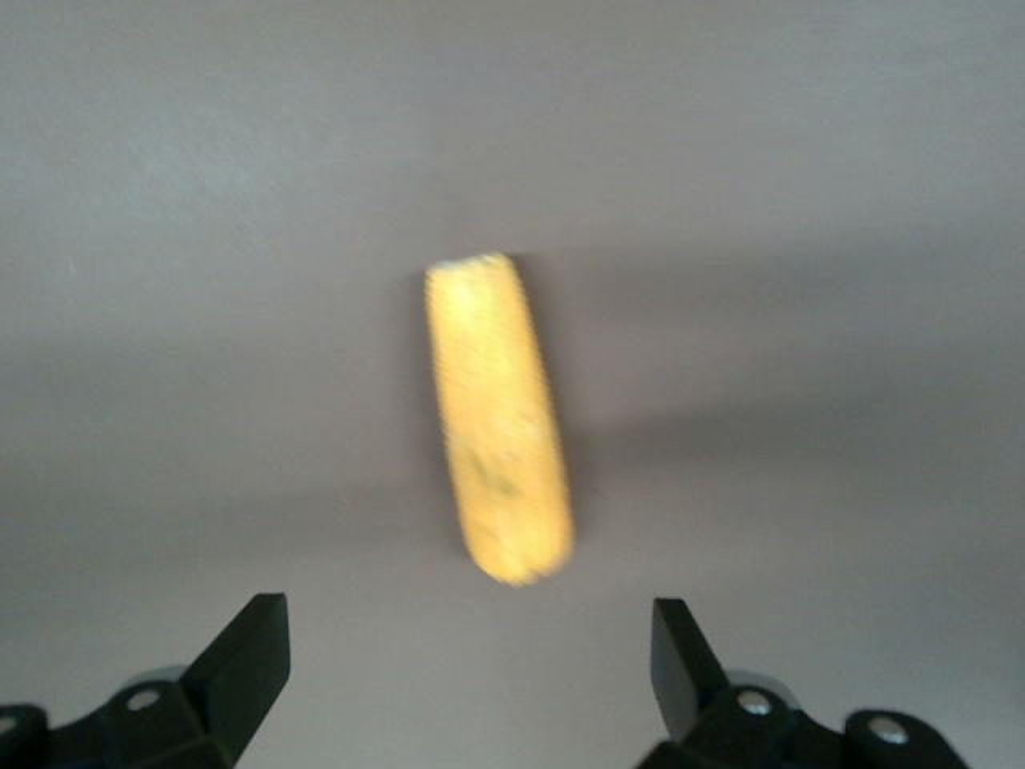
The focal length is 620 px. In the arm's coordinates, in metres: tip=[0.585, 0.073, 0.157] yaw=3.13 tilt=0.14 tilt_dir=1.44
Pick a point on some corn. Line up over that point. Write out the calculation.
Corn: pixel (506, 471)
Spot straight below the gripper: (493, 460)
Gap right in the image: about 0.005 m
Gap up in the image: about -0.006 m
Image right, in the arm's axes = (cos(yaw), sin(yaw)) = (cos(3.13), sin(3.13)) = (-1.000, 0.012)
Image up, in the arm's axes = (-sin(yaw), cos(yaw)) = (-0.012, -1.000)
Move = gap right * image right + gap up * image up = 0.005 * (-1.000, 0.012) + (-0.006) * (-0.012, -1.000) = (-0.005, 0.006) m
Goal = tip + move = (0.585, 0.073) + (-0.005, 0.006) = (0.580, 0.079) m
Distance to move = sqrt((-0.005)^2 + 0.006^2) = 0.008 m
Lined up already (within 0.02 m)? 0.008 < 0.02, so yes
